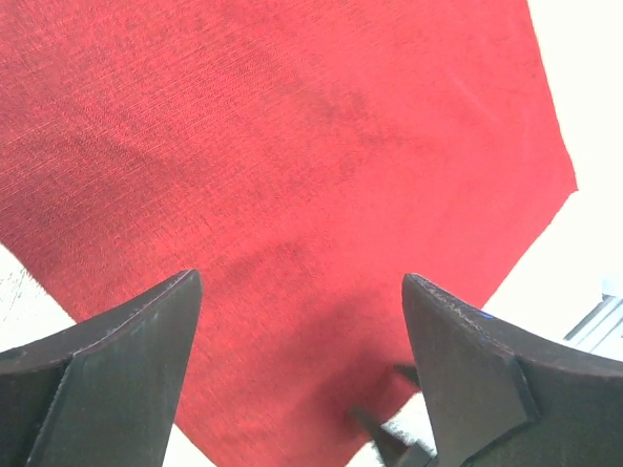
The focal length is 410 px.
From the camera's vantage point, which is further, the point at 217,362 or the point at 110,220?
the point at 217,362

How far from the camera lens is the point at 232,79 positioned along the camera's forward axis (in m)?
0.267

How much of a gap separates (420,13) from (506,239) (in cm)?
24.7

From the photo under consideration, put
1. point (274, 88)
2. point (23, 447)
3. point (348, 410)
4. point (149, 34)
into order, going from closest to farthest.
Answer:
1. point (23, 447)
2. point (149, 34)
3. point (274, 88)
4. point (348, 410)

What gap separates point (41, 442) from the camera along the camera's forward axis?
62 millimetres

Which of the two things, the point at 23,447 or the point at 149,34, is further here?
the point at 149,34

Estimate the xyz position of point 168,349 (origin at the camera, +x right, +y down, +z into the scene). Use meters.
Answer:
(-0.041, 0.033, 0.116)

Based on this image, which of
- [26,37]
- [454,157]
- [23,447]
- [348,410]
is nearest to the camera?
[23,447]

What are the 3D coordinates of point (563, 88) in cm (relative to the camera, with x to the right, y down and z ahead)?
(29.2, -16.8, 47.8)

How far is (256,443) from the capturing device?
0.302 meters

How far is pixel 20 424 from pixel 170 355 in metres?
0.062

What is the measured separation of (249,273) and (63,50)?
0.170 m

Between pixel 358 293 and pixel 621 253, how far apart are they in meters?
0.451

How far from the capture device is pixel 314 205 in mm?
310

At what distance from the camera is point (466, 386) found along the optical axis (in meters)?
0.092

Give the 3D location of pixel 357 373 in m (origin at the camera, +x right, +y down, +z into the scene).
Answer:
(0.039, 0.118, 0.348)

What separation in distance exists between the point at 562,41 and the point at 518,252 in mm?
246

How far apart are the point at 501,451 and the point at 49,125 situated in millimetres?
244

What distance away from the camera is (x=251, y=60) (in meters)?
0.272

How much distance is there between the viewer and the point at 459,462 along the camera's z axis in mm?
97

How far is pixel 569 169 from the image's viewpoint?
498 mm

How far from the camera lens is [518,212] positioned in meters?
0.451
